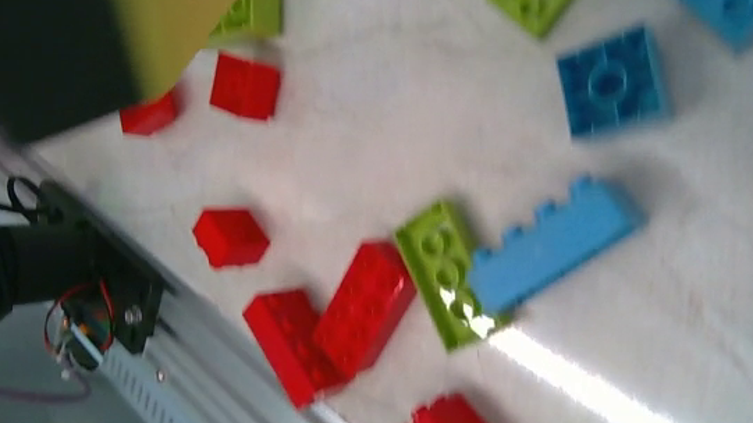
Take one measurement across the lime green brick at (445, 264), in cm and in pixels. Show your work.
Real size ≈ 6.3 cm
Opposite edges: (421, 213), (480, 338)
Size in pixels = √((480 - 421)² + (338 - 213)²) = 138 px
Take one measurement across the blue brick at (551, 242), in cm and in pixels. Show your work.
Real size ≈ 2.3 cm
Opposite edges: (534, 216), (569, 270)
Size in pixels = √((569 - 534)² + (270 - 216)²) = 64 px
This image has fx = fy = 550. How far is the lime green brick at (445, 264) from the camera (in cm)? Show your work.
Distance = focal length × real size / size in pixels = 550 × 6.3 / 138 = 25.1 cm
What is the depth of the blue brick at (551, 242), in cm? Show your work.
Distance = focal length × real size / size in pixels = 550 × 2.3 / 64 = 19.8 cm
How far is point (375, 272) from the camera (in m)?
0.26
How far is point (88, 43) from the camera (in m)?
0.10
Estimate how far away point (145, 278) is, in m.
0.40
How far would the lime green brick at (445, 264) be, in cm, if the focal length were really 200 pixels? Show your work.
Distance = focal length × real size / size in pixels = 200 × 6.3 / 138 = 9.1 cm
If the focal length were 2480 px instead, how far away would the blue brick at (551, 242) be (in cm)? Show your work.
Distance = focal length × real size / size in pixels = 2480 × 2.3 / 64 = 89.1 cm
